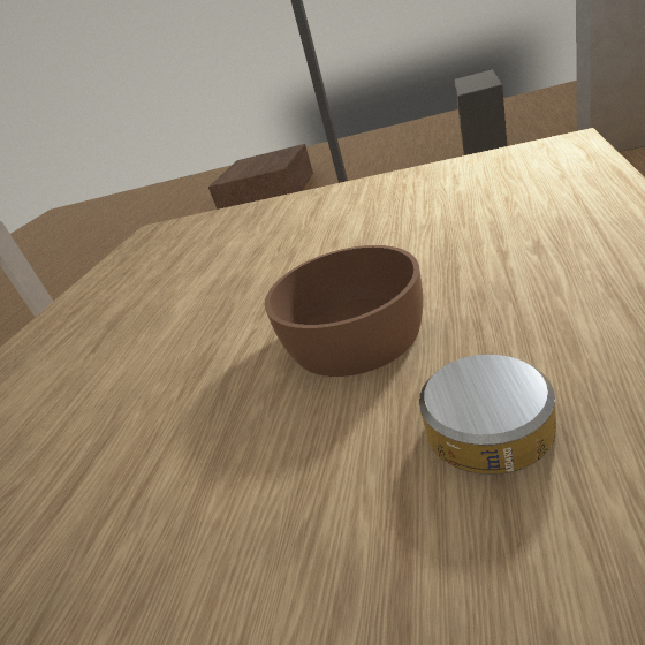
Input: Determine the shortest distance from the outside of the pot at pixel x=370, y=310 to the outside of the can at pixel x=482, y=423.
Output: 6.2 cm
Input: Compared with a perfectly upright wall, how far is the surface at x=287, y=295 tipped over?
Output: 4 degrees
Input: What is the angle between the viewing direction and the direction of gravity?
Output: 59 degrees
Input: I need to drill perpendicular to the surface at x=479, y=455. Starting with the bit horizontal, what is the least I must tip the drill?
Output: 0 degrees
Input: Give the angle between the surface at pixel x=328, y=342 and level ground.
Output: 87 degrees
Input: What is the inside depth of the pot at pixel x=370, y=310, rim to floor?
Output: 5.6 cm
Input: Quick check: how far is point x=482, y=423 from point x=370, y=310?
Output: 22.3 cm
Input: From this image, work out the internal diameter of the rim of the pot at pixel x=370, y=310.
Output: 13.6 cm
